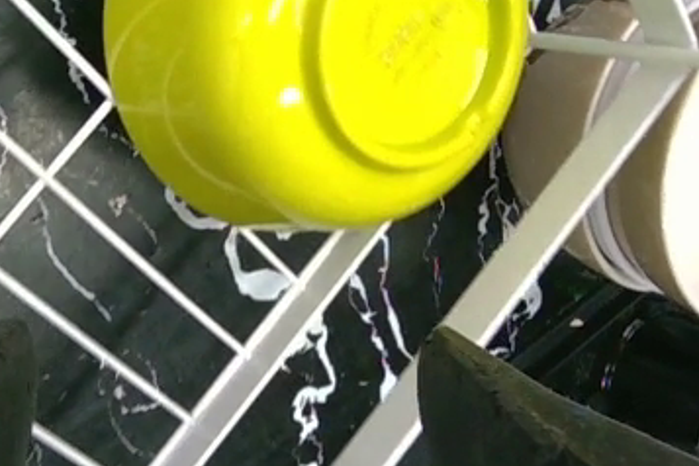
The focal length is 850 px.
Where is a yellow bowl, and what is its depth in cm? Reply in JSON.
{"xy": [318, 8], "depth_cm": 17.6}
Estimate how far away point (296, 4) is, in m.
0.176
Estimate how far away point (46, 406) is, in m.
0.277
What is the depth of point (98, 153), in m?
0.262
